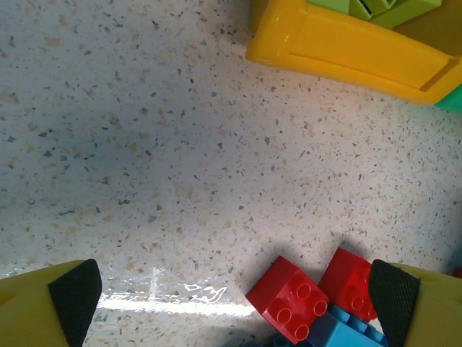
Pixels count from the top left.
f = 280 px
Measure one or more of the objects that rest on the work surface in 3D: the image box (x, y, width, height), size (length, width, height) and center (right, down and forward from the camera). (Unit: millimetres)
red toy brick: [246, 256, 82, 88]; [33, 31, 24]; [31, 70, 156] mm

